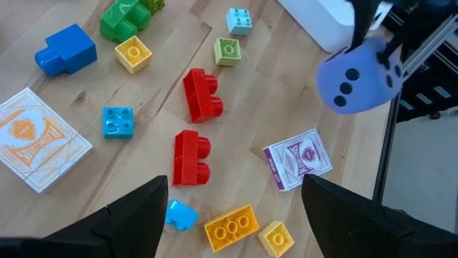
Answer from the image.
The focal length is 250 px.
Ignoring left-right and up-down, how far ahead of the fingers along the approach axis is the yellow block near column 230, row 228?
Approximately 5.7 inches.
Determine, in the wrist camera frame, whether the TCP must shift up or down to point straight at the yellow block near column 230, row 228.
Shift down.
